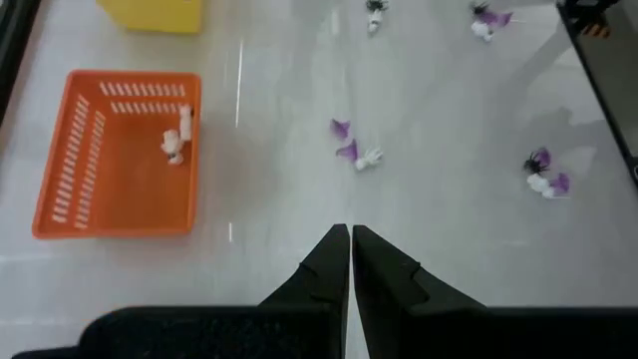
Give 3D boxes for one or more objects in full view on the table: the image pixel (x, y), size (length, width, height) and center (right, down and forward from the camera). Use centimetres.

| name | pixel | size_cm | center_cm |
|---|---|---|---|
| orange plastic basket | [107, 173] | [15.3, 11.1, 5.7] | [-16.6, -1.8, 29.6] |

